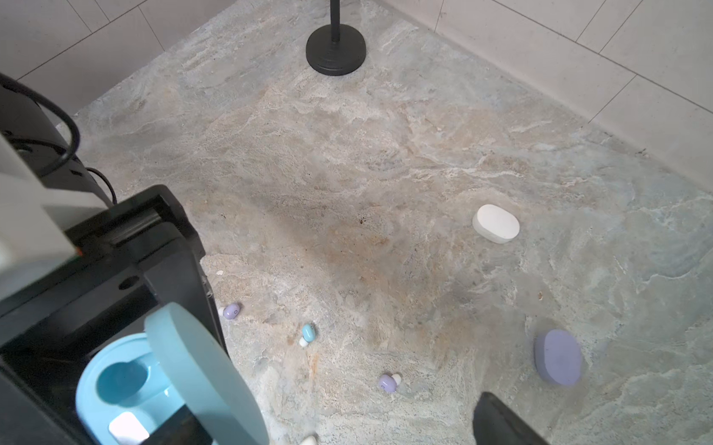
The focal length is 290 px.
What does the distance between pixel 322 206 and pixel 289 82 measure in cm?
25.3

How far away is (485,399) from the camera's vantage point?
8.7cm

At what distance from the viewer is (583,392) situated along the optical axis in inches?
13.86

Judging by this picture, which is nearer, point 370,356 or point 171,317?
point 171,317

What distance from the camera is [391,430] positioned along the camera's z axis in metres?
0.323

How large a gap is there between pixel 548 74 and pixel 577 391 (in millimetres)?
484

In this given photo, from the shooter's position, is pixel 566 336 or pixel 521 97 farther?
pixel 521 97

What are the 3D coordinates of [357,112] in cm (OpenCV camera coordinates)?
(-0.2, -17.8, 51.8)

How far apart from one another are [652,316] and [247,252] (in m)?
0.555

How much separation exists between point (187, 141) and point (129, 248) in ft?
1.457

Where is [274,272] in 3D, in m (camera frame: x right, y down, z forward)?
(-0.118, 0.067, 0.395)

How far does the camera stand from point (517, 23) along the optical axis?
53.3cm

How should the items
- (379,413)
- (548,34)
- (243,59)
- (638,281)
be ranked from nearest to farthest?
(379,413)
(638,281)
(548,34)
(243,59)

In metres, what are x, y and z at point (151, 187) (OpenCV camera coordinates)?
(-0.092, -0.014, 0.123)

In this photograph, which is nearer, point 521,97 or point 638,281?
point 638,281

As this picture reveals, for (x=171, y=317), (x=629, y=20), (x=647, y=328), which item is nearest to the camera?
(x=171, y=317)

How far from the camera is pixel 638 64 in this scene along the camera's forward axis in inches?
18.42

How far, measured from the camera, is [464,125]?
20.26 inches

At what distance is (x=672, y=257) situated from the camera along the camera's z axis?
1.411ft

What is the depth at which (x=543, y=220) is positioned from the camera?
0.445 metres

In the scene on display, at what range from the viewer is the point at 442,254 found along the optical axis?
416 mm

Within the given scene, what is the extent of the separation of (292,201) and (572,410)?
0.445 meters

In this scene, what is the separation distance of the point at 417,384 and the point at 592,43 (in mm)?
546
